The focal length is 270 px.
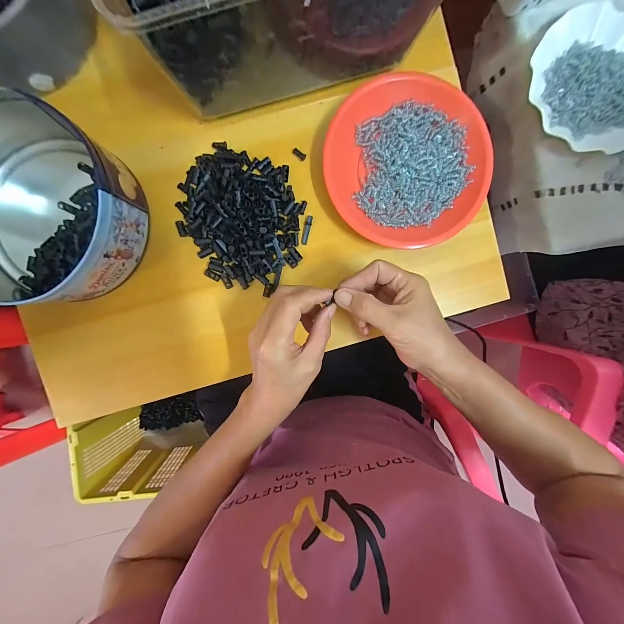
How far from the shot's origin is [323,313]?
0.265 m

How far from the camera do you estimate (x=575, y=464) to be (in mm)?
263

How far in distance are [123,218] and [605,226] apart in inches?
25.09

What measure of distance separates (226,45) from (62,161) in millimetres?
273

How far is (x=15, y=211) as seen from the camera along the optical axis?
0.323 m

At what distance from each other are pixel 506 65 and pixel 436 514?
1.897 ft

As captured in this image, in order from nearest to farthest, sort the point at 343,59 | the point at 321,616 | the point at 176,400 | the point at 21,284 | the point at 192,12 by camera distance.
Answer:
the point at 321,616 < the point at 192,12 < the point at 343,59 < the point at 21,284 < the point at 176,400

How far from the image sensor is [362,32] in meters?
0.260

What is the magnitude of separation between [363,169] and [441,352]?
0.239 meters

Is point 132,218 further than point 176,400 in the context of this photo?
No

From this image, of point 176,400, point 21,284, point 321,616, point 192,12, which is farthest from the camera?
point 176,400

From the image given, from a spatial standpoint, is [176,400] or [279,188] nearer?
[279,188]

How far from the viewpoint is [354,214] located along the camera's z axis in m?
0.327

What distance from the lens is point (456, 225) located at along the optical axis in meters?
0.323

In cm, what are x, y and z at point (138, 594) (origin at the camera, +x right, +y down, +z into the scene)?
(-14.5, 23.7, 22.7)

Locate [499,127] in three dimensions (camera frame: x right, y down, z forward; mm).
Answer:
(301, -296, 435)

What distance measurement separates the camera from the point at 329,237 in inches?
13.51

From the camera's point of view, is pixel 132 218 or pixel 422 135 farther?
pixel 422 135

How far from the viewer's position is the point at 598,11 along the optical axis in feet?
1.171

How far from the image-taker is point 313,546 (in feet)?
0.576

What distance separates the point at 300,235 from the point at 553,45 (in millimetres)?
426

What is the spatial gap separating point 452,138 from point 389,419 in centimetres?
37.4

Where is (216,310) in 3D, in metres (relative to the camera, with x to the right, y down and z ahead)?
(-0.119, -0.002, 0.339)
